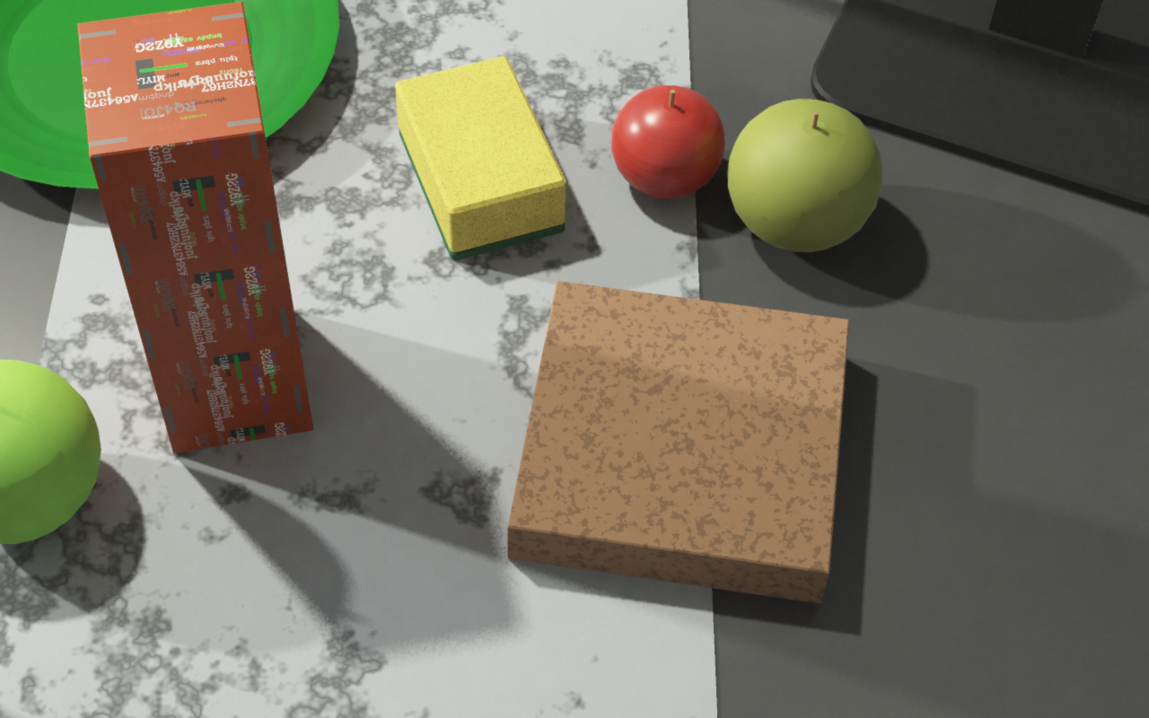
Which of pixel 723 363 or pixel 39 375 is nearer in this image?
pixel 39 375

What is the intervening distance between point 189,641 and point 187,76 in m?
0.256

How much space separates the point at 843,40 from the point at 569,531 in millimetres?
369

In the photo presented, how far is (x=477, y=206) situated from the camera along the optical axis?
0.930 meters

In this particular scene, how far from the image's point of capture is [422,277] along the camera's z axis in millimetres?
952

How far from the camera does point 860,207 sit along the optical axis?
3.045 ft

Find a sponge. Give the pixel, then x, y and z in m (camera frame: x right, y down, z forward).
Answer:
[480,158], at (-0.048, -0.103, 0.947)

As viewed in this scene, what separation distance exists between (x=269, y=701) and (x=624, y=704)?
0.156 m

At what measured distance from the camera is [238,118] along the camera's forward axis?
0.727m

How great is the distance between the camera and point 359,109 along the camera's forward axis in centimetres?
101.9

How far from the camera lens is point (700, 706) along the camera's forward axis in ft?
2.678

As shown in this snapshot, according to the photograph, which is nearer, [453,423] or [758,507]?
[758,507]

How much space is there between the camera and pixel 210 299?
0.799m

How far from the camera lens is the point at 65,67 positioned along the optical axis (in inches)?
40.45

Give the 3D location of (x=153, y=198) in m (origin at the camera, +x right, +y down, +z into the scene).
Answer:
(-0.168, -0.064, 0.740)

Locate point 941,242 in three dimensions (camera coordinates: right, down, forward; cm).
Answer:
(19.3, -6.1, 97.5)

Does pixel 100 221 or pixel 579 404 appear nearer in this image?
pixel 579 404

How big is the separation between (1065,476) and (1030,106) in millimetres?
234
